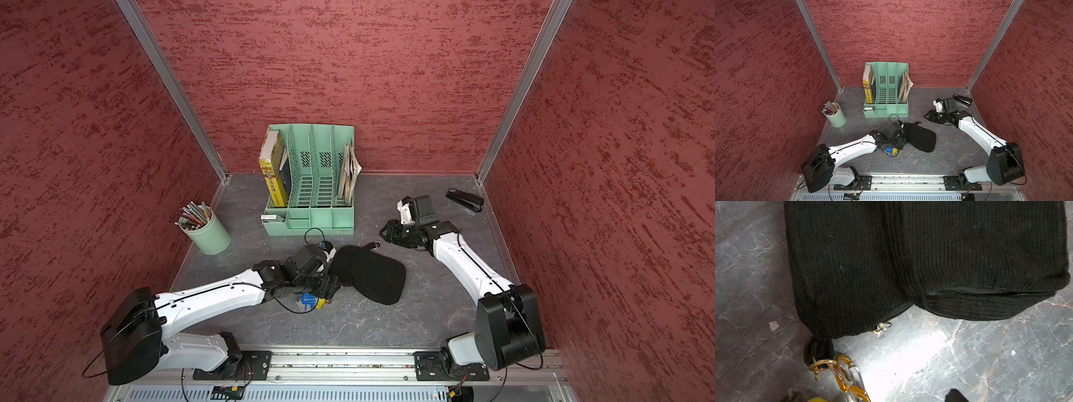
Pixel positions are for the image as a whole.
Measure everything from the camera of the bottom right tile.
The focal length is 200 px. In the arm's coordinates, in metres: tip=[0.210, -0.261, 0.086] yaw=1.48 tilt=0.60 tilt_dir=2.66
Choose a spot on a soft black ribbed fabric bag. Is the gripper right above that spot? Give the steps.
Soft black ribbed fabric bag: pixel (923, 227)
Where the gripper would land: (851, 358)
Gap right in the picture ~ 0.056 m
Gap up in the picture ~ 0.101 m
Picture right, in the arm's axes = (cos(yaw), sin(yaw)) = (cos(1.48), sin(1.48)) = (0.091, 0.996)
Picture up, in the arm's axes = (-sin(yaw), cos(yaw)) = (-0.996, 0.091)
Move = gap right * picture right + gap up * picture up = 0.056 * (0.091, 0.996) + 0.101 * (-0.996, 0.091) = (-0.096, 0.065) m
Goal = tip + move = (0.210, -0.261) + (-0.096, 0.065) = (0.114, -0.196) m
Distance to move = sqrt((-0.096)**2 + 0.065**2) = 0.116 m
Lined up (within 0.02 m)? 0.116 >= 0.02, so no
